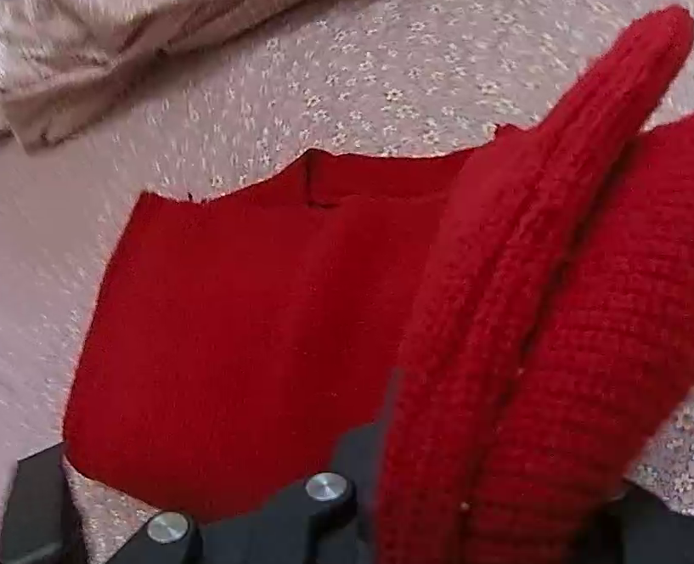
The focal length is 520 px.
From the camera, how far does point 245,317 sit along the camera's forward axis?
1.085 feet

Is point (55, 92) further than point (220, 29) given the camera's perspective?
Yes

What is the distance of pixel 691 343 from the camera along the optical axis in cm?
5.9

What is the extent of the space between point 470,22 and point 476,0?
0.088 ft

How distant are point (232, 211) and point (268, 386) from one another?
0.454 feet

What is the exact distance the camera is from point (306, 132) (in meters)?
0.39

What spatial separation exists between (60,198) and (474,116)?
0.49 metres

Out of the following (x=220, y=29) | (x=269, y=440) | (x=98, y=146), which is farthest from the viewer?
(x=98, y=146)

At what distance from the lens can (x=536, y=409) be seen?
0.06 metres

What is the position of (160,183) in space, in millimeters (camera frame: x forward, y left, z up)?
(459, 177, 88)

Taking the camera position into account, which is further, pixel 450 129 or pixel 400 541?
pixel 450 129

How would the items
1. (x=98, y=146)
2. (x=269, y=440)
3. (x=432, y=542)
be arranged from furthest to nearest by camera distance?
(x=98, y=146)
(x=269, y=440)
(x=432, y=542)

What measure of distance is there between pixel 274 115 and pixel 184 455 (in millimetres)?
267

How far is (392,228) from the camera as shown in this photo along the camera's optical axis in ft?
0.99

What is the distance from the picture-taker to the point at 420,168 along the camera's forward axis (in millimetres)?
316

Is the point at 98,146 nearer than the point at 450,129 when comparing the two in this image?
No

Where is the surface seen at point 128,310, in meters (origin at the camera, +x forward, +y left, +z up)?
(0.375, 0.169, -0.023)

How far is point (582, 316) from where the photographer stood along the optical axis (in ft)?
0.21

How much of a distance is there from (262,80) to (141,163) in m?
0.15

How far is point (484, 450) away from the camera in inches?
2.63

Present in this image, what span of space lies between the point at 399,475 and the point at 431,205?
24.4 cm

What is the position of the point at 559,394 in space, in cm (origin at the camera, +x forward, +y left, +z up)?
(6.3, -2.7, -1.5)

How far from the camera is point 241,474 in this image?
0.28 m
